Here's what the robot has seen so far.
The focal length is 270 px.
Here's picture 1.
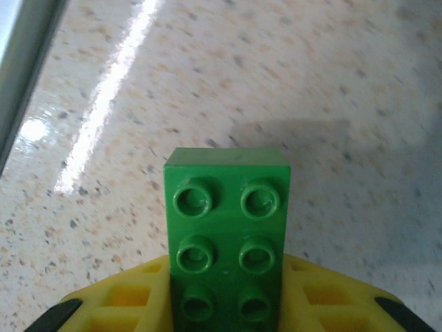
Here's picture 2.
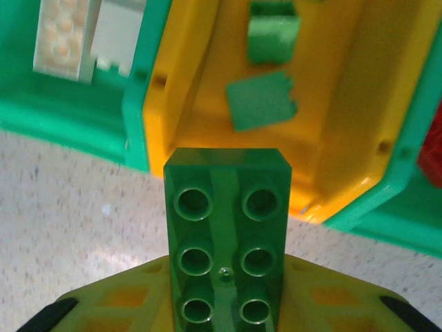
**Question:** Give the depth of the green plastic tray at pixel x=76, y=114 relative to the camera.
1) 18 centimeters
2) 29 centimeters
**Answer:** 1)

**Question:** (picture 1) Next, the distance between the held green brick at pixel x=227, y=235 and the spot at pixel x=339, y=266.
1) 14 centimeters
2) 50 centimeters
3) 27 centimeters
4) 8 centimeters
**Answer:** 4)

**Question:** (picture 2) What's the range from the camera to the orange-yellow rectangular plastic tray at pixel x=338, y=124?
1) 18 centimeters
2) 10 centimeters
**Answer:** 1)

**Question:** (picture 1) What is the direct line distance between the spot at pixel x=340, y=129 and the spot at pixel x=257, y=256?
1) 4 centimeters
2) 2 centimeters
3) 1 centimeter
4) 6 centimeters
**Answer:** 4)

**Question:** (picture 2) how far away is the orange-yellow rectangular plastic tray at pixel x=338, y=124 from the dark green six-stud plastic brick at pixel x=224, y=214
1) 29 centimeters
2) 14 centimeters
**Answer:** 2)

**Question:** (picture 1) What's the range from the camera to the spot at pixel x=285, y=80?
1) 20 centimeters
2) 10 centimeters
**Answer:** 2)

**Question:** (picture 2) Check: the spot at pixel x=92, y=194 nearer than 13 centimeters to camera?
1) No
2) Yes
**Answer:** 1)

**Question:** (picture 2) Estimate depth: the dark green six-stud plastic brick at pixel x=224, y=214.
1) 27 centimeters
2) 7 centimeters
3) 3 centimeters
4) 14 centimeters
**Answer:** 2)

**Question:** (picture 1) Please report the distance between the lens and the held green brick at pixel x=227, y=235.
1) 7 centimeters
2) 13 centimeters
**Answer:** 1)

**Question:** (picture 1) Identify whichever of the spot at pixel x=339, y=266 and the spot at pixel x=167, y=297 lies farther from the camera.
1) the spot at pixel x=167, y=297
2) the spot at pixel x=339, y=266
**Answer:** 2)

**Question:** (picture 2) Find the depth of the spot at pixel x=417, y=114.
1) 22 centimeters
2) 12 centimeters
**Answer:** 2)

